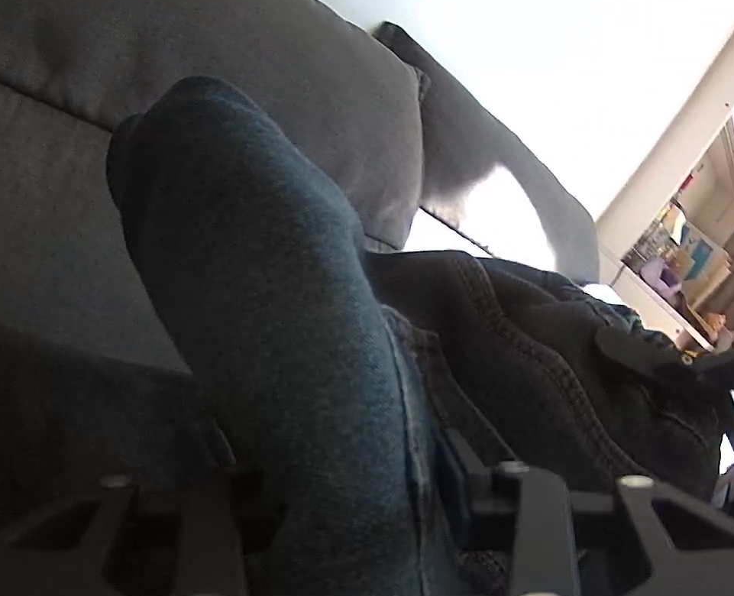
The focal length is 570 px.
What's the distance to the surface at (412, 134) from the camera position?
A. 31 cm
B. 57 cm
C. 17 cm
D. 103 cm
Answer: B.
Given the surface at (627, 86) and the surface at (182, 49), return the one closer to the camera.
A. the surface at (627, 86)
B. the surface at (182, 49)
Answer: B.
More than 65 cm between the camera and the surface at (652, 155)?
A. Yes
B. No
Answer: A.
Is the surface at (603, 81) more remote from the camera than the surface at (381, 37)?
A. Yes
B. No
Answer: A.
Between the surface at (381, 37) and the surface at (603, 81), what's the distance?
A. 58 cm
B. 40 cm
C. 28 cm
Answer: A.
